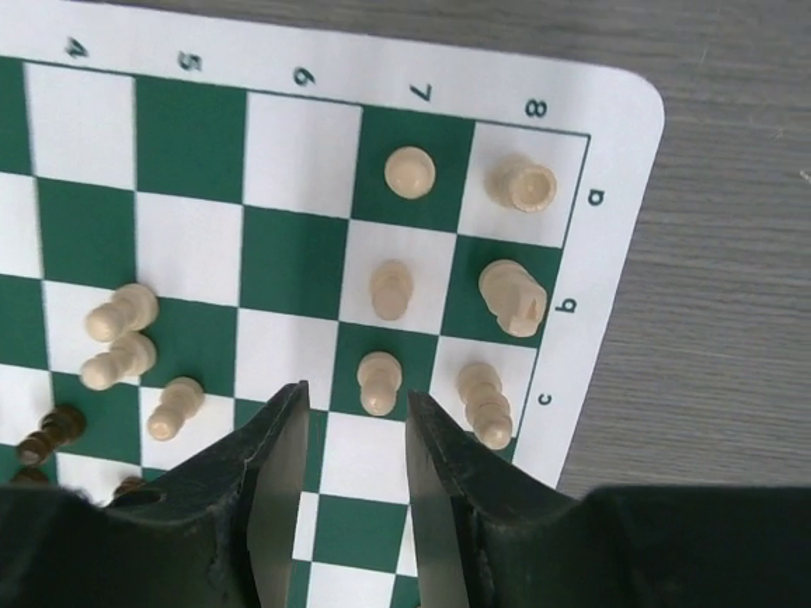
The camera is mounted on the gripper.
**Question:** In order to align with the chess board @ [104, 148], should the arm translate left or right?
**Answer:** Left!

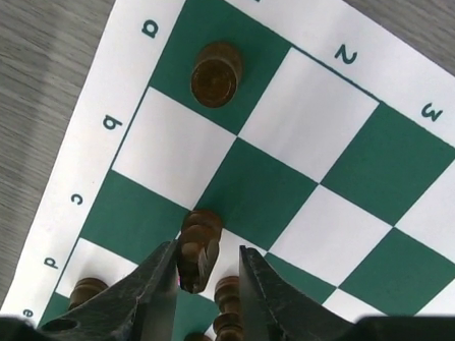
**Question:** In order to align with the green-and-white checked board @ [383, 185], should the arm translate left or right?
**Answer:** Right!

